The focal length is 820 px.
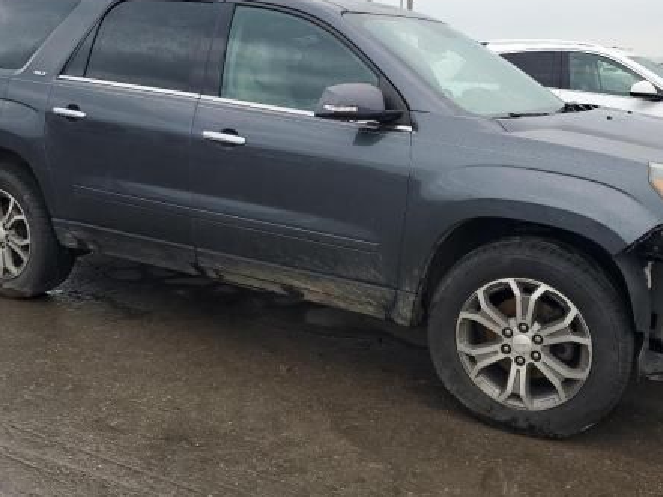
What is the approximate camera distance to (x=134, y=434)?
3.34 meters

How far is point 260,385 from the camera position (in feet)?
12.6

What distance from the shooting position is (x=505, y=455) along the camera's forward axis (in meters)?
3.18

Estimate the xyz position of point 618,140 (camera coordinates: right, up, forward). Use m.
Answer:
(1.21, 0.46, 3.39)

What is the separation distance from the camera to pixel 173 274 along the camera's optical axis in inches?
223

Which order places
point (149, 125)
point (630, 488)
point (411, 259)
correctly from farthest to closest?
1. point (149, 125)
2. point (411, 259)
3. point (630, 488)

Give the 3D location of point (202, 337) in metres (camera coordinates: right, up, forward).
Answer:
(-0.69, -0.47, 4.47)

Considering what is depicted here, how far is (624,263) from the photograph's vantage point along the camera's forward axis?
3076mm

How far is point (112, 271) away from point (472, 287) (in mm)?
3150

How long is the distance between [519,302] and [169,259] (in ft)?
6.28

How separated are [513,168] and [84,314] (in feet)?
8.95

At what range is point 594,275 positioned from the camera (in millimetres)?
3137

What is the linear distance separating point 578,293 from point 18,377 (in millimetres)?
2538

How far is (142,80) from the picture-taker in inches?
169

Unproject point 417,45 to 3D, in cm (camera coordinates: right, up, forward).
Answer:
(42, 99, 395)

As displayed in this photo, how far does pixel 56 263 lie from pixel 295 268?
173 cm

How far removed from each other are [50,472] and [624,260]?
2.25 m

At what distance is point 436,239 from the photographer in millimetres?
3435

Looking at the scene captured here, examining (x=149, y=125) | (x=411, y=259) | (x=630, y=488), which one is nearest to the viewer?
(x=630, y=488)

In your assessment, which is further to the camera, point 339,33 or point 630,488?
point 339,33

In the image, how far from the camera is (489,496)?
2893 mm

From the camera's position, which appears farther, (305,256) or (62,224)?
(62,224)

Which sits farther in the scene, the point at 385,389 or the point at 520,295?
the point at 385,389
